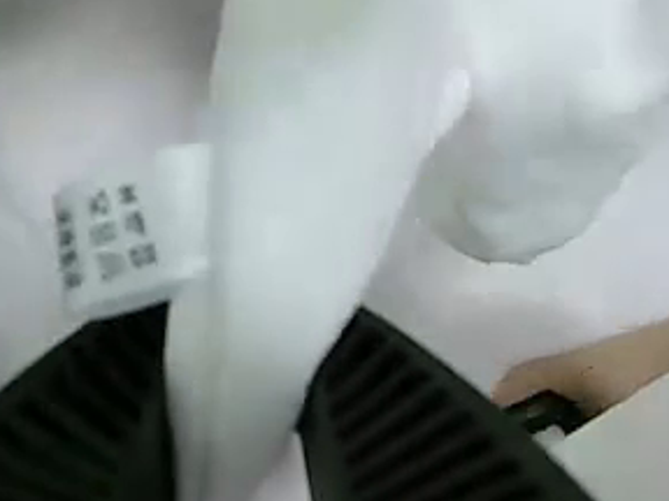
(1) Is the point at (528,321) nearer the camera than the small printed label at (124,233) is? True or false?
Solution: false
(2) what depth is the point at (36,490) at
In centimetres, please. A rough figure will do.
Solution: Depth: 9 centimetres.
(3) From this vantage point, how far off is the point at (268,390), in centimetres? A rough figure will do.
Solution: Looks like 12 centimetres.
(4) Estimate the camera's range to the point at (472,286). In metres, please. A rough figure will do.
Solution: Close to 0.23 metres.
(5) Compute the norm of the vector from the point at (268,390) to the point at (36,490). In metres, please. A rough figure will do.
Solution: approx 0.03 metres
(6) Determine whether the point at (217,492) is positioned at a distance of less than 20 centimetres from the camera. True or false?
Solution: true
